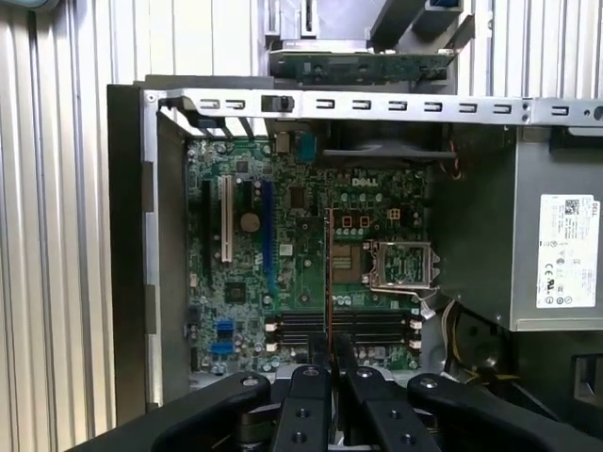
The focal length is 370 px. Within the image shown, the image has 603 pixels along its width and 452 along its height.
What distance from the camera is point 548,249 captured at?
0.828 feet

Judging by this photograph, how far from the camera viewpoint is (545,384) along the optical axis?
0.34 m

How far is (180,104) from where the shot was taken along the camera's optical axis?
0.819 ft

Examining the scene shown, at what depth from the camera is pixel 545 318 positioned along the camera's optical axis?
0.26 metres

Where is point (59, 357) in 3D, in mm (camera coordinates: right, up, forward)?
(-261, -137, 396)

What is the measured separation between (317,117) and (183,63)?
8.90 inches

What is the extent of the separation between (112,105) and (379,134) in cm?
16.5

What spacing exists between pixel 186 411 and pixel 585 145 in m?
0.27

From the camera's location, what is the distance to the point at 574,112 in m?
0.23

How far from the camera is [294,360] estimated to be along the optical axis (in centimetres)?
38.9

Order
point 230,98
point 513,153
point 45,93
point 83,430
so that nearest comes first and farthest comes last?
point 230,98
point 513,153
point 45,93
point 83,430

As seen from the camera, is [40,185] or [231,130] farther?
[40,185]

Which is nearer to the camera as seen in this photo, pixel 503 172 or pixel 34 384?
pixel 503 172

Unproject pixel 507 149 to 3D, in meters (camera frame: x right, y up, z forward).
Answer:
(0.142, 0.056, 0.256)

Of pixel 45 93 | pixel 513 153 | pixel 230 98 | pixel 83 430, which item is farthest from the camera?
pixel 83 430

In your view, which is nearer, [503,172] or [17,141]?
[503,172]

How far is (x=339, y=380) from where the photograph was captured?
125 millimetres

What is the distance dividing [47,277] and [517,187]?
44.6cm

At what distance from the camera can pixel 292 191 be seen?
0.38 metres

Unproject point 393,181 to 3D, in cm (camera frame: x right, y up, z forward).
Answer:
(9.5, 5.1, 38.8)

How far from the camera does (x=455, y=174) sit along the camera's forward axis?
1.085 ft

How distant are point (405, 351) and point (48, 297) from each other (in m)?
0.39

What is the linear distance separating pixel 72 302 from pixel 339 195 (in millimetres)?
306
